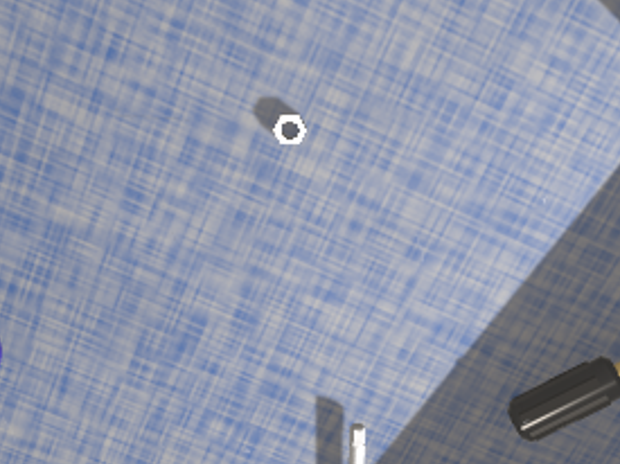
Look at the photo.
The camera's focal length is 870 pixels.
**Question:** Tell me the distance from the viewpoint to the nut at x=289, y=118. [metres]
**Answer:** 0.389 m

**Question:** Looking at this photo, is the surface at x=109, y=338 farther from the camera than the surface at x=501, y=12? (Y/N)
**Answer:** Y

**Question:** How distant is the nut at x=289, y=118 from the screwdriver at x=607, y=377, in metres?
**Answer:** 0.192 m

**Question:** Give an estimate of the distance between the surface at x=512, y=131 and the surface at x=186, y=334. [metres]
**Answer:** 0.186 m

**Question:** How far apart, point to point, are the surface at x=501, y=12 and the surface at x=109, y=338, in metres?
**Answer:** 0.243 m

